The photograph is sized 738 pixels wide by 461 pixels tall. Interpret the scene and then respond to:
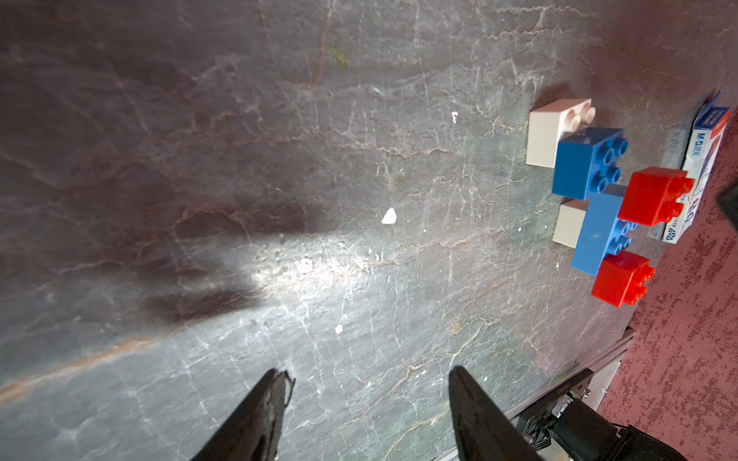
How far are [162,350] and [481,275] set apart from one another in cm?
19.3

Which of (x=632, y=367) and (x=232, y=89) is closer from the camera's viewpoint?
(x=232, y=89)

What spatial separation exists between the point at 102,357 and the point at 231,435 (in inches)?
2.62

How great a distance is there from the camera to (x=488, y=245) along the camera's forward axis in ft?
0.63

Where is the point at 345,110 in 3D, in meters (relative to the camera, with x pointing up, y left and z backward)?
(0.046, 0.010, -0.110)

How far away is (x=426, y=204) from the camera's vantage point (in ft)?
0.49

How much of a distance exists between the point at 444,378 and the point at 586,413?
0.994 ft

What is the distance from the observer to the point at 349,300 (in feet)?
0.47

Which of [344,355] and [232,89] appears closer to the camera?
[232,89]

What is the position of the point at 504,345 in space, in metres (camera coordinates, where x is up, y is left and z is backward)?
(-0.105, -0.133, -0.261)

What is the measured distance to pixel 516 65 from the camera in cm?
15.1

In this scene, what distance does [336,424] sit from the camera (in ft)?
0.56

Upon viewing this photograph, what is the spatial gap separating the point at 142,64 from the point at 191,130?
19 mm

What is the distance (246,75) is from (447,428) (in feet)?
1.00

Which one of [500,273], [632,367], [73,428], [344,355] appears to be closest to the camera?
[73,428]

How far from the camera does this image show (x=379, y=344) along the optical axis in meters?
0.17

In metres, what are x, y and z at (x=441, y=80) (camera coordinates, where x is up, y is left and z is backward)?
(0.068, -0.035, -0.129)

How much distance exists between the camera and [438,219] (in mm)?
158

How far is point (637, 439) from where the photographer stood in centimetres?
31.9

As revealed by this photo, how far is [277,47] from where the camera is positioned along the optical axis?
91 mm

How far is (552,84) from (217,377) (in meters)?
0.24

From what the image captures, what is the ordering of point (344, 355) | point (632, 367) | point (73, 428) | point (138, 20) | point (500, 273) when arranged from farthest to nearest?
point (632, 367) > point (500, 273) > point (344, 355) > point (73, 428) > point (138, 20)

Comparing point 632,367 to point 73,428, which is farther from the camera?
point 632,367
